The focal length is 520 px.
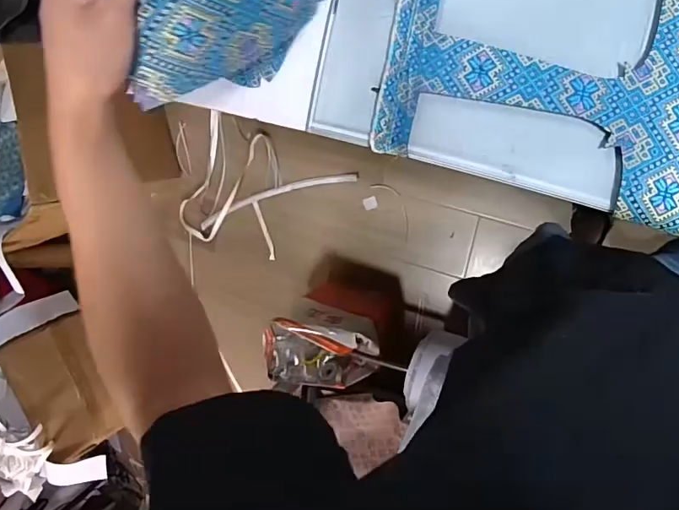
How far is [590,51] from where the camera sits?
1.387 ft

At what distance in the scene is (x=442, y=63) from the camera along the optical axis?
0.484 meters

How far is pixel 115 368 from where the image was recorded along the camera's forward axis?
34.3cm

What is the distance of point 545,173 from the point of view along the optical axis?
47.8cm

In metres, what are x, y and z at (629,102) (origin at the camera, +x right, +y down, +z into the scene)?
(0.267, -0.142, 0.413)

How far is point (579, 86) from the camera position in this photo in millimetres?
432

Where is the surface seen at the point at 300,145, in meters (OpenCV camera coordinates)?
(-0.126, -0.341, 1.605)

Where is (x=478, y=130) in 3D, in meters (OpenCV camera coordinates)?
(0.137, -0.125, 0.496)

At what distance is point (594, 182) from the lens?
0.457 metres

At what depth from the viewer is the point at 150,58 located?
0.360 metres

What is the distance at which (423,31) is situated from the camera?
48.5cm

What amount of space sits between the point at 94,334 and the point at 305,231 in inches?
52.06

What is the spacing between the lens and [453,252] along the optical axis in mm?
1478
